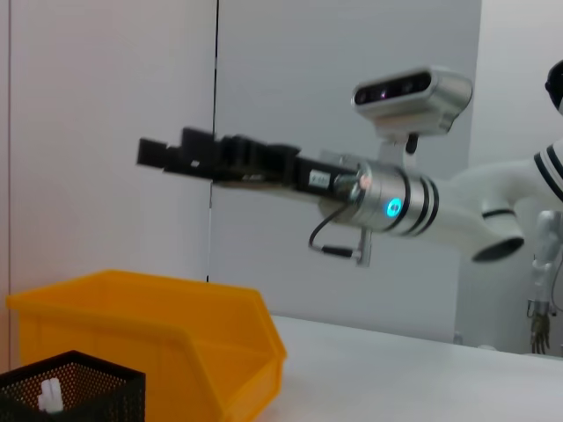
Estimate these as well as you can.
A straight line from the bin at pixel x=150, y=338 to the point at x=42, y=309 would be 4.2 inches long.
From the lens, the point at x=410, y=348 is about 29.3 inches away.
Out of the point at x=303, y=262 and the bin at pixel x=150, y=338, the one further from the camera is the point at x=303, y=262.
From the camera's viewpoint, the farther of the point at x=100, y=323 and the point at x=238, y=128 is the point at x=238, y=128.
Given the point at x=36, y=267 and the point at x=42, y=309, the farther one from the lens is the point at x=36, y=267.
The point at x=153, y=365 sits 16.8 inches from the camera.
